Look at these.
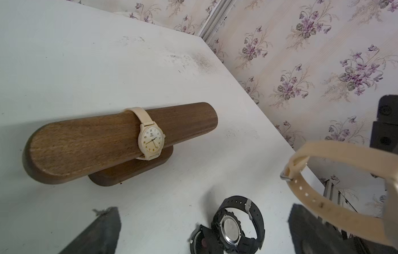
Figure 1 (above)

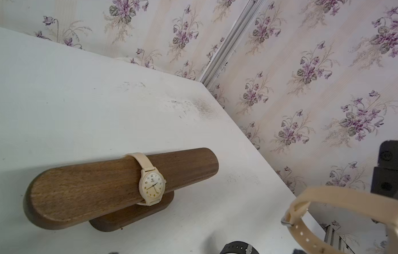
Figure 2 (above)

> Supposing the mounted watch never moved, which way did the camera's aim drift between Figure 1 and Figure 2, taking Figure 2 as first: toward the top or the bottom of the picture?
the bottom
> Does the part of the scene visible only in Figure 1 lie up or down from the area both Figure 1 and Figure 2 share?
down
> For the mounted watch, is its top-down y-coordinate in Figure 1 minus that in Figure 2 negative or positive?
negative
